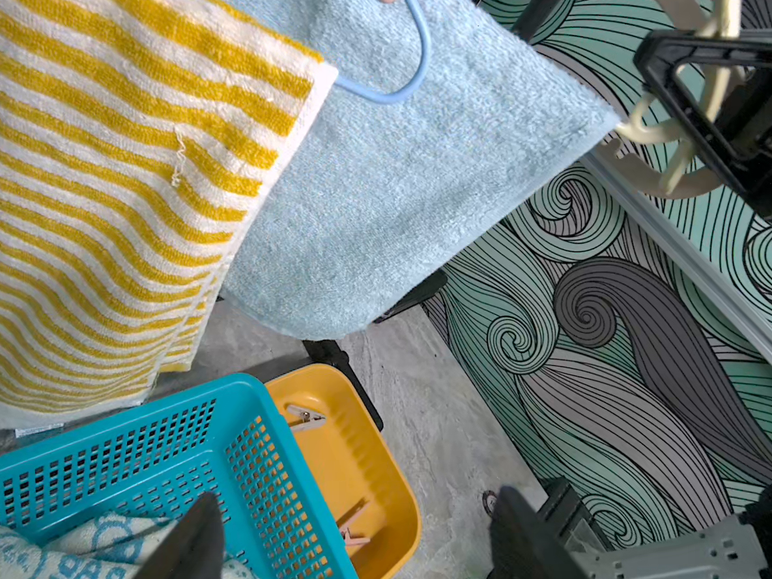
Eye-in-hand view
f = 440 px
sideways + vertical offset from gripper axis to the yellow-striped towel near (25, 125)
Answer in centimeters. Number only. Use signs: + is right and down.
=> [-14, -5]
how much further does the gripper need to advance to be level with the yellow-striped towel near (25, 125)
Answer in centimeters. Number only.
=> 13
